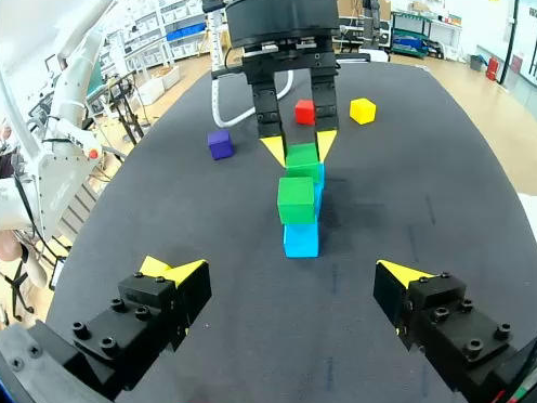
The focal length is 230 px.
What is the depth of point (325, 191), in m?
0.266
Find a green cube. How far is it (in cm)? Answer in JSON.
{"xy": [297, 191], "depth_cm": 19.0}
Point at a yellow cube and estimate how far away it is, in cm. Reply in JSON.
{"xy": [362, 111], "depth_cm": 34.2}
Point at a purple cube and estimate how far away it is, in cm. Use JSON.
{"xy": [220, 143], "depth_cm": 30.0}
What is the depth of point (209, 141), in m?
0.300
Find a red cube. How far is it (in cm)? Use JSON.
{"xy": [304, 109], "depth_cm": 34.5}
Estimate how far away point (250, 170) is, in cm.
29.6
